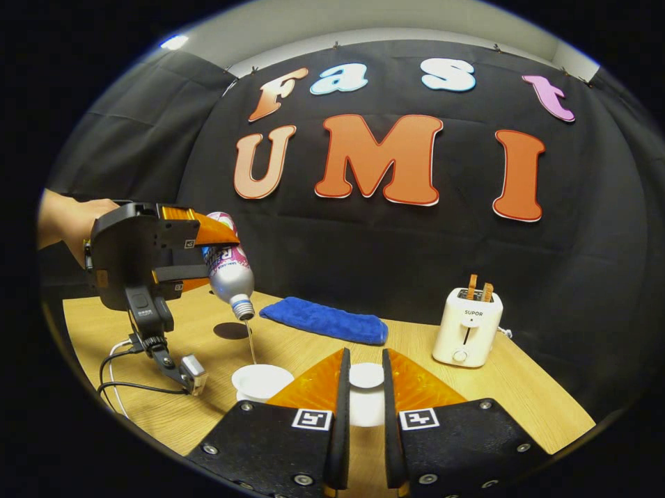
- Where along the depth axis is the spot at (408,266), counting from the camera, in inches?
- Maybe 22.8 inches.
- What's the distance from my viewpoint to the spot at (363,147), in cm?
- That's 60.4 centimetres.
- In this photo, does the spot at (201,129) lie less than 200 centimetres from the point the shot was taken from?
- Yep.
